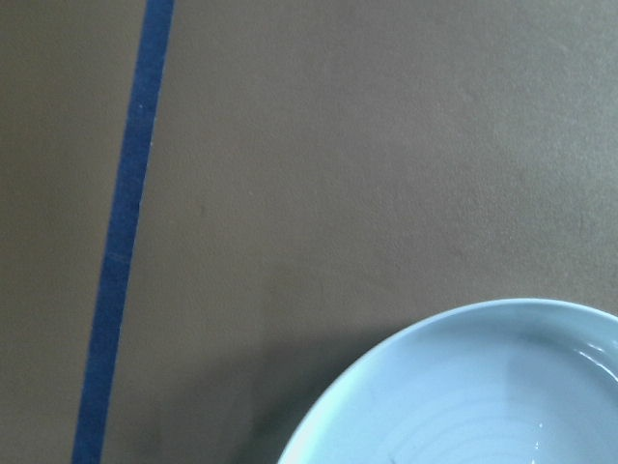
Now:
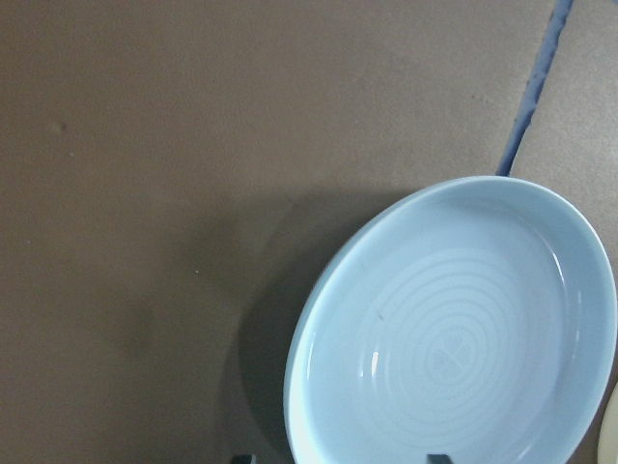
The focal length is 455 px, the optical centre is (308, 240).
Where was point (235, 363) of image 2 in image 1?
out of view
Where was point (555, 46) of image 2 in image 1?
out of view
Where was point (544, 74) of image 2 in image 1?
out of view
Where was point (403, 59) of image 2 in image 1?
out of view
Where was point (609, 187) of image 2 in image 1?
out of view
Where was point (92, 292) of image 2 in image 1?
out of view
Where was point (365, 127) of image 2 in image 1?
out of view
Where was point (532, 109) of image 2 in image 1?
out of view
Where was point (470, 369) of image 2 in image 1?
out of view
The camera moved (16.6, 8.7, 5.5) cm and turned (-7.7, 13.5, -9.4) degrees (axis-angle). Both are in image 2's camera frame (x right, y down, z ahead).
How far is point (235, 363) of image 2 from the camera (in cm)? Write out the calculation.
Match in image 1: out of view, so can't triangulate
Depth ≈ 20.1 cm
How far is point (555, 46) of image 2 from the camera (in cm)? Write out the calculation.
Match in image 1: out of view, so can't triangulate
Depth ≈ 23.1 cm
